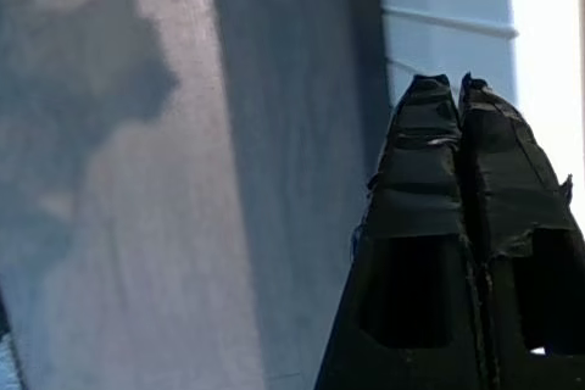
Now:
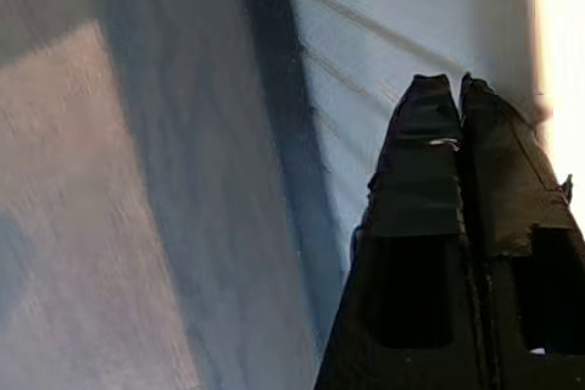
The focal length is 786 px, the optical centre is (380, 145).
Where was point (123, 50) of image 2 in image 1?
[278, 62]
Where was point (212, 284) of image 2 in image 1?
[324, 278]
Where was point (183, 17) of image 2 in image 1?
[329, 41]
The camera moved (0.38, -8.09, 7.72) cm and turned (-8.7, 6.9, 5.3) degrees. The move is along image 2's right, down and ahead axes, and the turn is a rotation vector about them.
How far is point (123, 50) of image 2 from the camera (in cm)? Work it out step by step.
Match in image 1: (278, 62)
Lens distortion: small
With the camera's turn undone = (278, 62) rotated by (8.7, -6.9, -5.3) degrees = (162, -50)
Disparity in y = -50 - 50 = -100 px
Pixels from centre = -50 - 145 = -195 px
Depth = (focal length * move down - pixels from centre * move ahead) / disparity = (786 * (-8.09) - (-195) * 7.72) / (-100) = (-6358.74 - (-1505.4)) / (-100) = -4853.34 / (-100) = 48.5 cm
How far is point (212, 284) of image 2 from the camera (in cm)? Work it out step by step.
Match in image 1: (324, 278)
Lens distortion: small
With the camera's turn undone = (324, 278) rotated by (8.7, -6.9, -5.3) degrees = (236, 167)
Disparity in y = 167 - 284 = -117 px
Pixels from centre = 167 - 145 = 22 px
Depth = (focal length * move down - pixels from centre * move ahead) / disparity = (786 * (-8.09) - 22 * 7.72) / (-117) = (-6358.74 - 169.84) / (-117) = -6528.58 / (-117) = 55.8 cm
